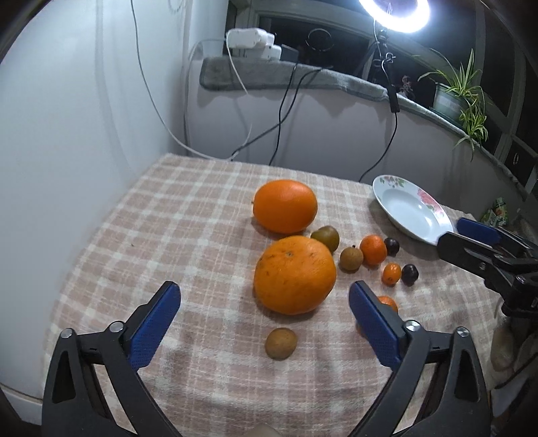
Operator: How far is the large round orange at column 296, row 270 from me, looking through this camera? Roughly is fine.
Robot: The depth is 15 centimeters.
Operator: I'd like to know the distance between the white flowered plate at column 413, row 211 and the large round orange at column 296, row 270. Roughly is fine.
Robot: That's roughly 31 centimeters.
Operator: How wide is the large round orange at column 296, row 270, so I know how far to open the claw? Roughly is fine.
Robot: roughly 7 centimeters
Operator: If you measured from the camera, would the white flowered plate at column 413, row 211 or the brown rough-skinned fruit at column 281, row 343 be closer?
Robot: The nearer one is the brown rough-skinned fruit.
